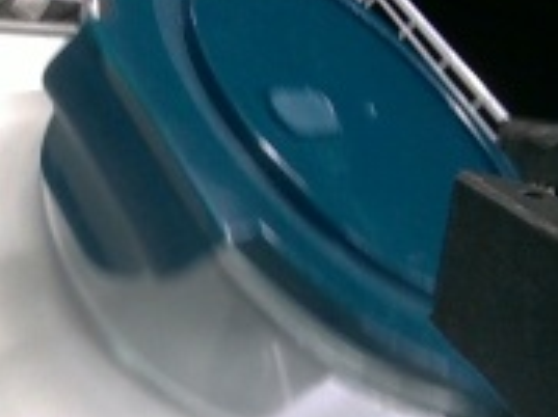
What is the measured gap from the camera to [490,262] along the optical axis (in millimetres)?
105

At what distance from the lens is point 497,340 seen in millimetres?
104

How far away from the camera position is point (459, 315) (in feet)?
0.38

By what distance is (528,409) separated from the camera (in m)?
0.10

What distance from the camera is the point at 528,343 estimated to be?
0.321 ft

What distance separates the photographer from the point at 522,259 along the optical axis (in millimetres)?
99

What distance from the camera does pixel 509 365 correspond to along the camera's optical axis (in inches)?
3.99

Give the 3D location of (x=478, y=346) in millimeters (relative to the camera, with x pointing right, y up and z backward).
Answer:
(29, -21, -108)

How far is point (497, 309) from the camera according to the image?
104 mm

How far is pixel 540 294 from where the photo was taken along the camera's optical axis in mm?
95
